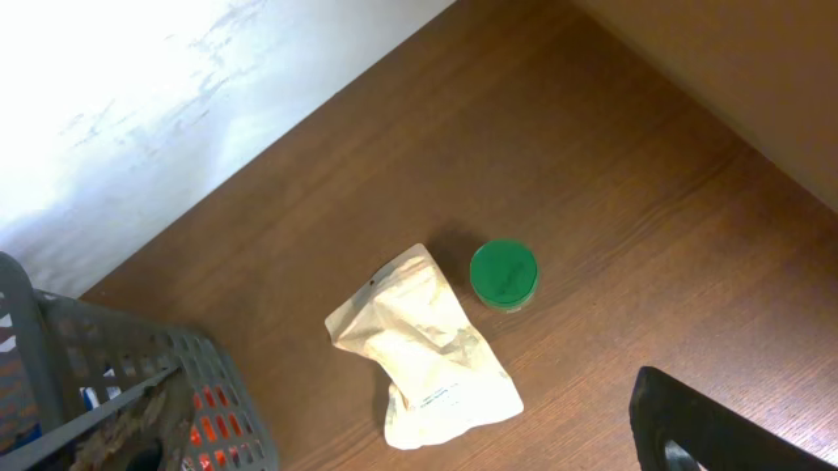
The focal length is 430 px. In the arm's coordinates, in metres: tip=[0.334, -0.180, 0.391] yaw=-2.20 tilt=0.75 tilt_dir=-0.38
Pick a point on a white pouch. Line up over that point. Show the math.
White pouch: pixel (400, 322)
Where the gripper would land: (495, 370)
Offset right in the picture ≈ -0.101 m
Offset up in the picture ≈ 0.049 m
Picture right, in the arm's axes = (cos(yaw), sin(yaw)) = (cos(-2.20), sin(-2.20)) = (-0.589, -0.808)
Picture up, in the arm's axes = (-sin(yaw), cos(yaw)) = (0.808, -0.589)
Move = offset right × picture right + offset up × picture up = -0.101 × (-0.589, -0.808) + 0.049 × (0.808, -0.589) = (0.099, 0.053) m
Goal = tip + move = (0.334, -0.180) + (0.099, 0.053) = (0.433, -0.127) m
Length of the move = √(0.099² + 0.053²) = 0.112 m
Lined up before the move (within 0.02 m)? 0.112 ≥ 0.02, so no
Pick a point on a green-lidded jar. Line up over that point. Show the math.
Green-lidded jar: pixel (504, 267)
Where the gripper would land: (495, 370)
Offset right in the picture ≈ 0.016 m
Offset up in the picture ≈ 0.097 m
Picture right, in the arm's axes = (cos(yaw), sin(yaw)) = (cos(-2.20), sin(-2.20)) = (-0.589, -0.808)
Picture up, in the arm's axes = (-sin(yaw), cos(yaw)) = (0.808, -0.589)
Move = offset right × picture right + offset up × picture up = 0.016 × (-0.589, -0.808) + 0.097 × (0.808, -0.589) = (0.069, -0.070) m
Goal = tip + move = (0.334, -0.180) + (0.069, -0.070) = (0.403, -0.250) m
Length of the move = √(0.069² + (-0.070)²) = 0.098 m
Lined up before the move (within 0.02 m)? 0.098 ≥ 0.02, so no
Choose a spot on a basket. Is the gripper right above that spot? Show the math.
Basket: pixel (85, 351)
Where the gripper would land: (495, 370)
Offset right in the picture ≈ -0.296 m
Offset up in the picture ≈ 0.011 m
Picture right, in the arm's axes = (cos(yaw), sin(yaw)) = (cos(-2.20), sin(-2.20)) = (-0.589, -0.808)
Picture up, in the arm's axes = (-sin(yaw), cos(yaw)) = (0.808, -0.589)
Move = offset right × picture right + offset up × picture up = -0.296 × (-0.589, -0.808) + 0.011 × (0.808, -0.589) = (0.183, 0.233) m
Goal = tip + move = (0.334, -0.180) + (0.183, 0.233) = (0.517, 0.053) m
Length of the move = √(0.183² + 0.233²) = 0.296 m
Lined up (within 0.02 m)? 0.296 ≥ 0.02, so no
